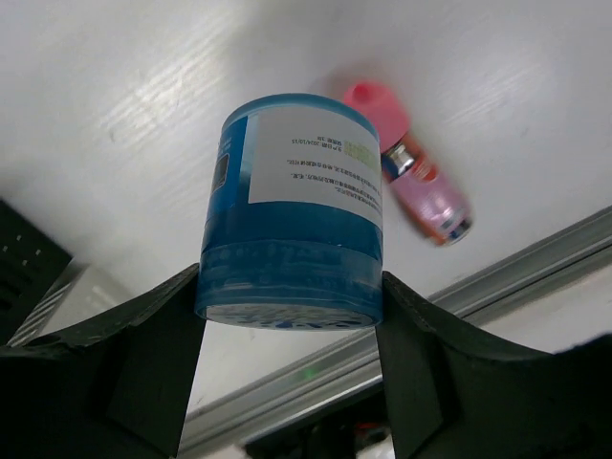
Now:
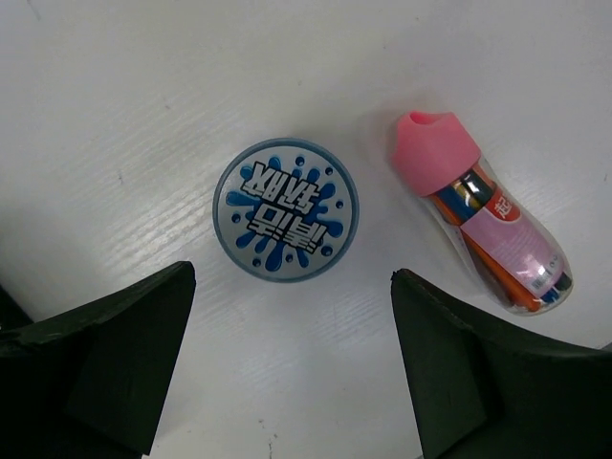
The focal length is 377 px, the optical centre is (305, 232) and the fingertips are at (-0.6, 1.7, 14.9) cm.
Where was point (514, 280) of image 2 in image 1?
[428, 223]
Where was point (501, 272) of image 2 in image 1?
[419, 217]
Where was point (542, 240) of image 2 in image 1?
[453, 194]
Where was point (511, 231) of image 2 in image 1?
[427, 189]
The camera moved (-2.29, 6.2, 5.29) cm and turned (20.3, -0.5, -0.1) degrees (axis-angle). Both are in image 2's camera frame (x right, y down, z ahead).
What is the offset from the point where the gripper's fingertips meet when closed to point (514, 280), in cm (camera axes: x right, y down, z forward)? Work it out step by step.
In image 1: (428, 223)
Lens distortion: small
Corrected for the turn = (428, 223) rotated by (-20.3, 0.5, 0.1) degrees = (439, 362)
Disparity in y = 362 - 280 = 82 px
Pixels from centre = 362 - 232 = 130 px
Depth = (focal length * move down - pixels from centre * move ahead) / disparity = (377 * 6.2 - 130 * 5.29) / 82 = (2337.4 - 687.7) / 82 = 1649.7 / 82 = 20.1 cm
Right of the camera: about 11.3 cm
Down from the camera: about 2.6 cm
Offset = (right, down, depth) - fingertips = (11.3, 2.6, 20.1) - (-0.6, 1.7, 14.9) = (11.9, 0.9, 5.2) cm
Would closing now pinch that exact spot? no
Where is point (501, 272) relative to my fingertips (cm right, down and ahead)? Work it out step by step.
In image 1: (419, 217)
Lens distortion: small
Corrected for the turn = (419, 217) rotated by (-20.3, 0.5, 0.1) degrees = (428, 355)
Disparity in y = 355 - 272 = 83 px
Pixels from centre = 355 - 232 = 123 px
Depth = (focal length * move down - pixels from centre * move ahead) / disparity = (377 * 6.2 - 123 * 5.29) / 83 = (2337.4 - 650.67) / 83 = 1686.73 / 83 = 20.3 cm
Right of the camera = (x - centre x) * depth / focal length = (501 - 305) * 20.3 / 377 = 10.6 cm
Down from the camera = (y - centre y) * depth / focal length = (272 - 232) * 20.3 / 377 = 2.2 cm
Offset = (right, down, depth) - fingertips = (10.6, 2.2, 20.3) - (-0.6, 1.7, 14.9) = (11.2, 0.5, 5.4) cm
Would closing now pinch that exact spot? no
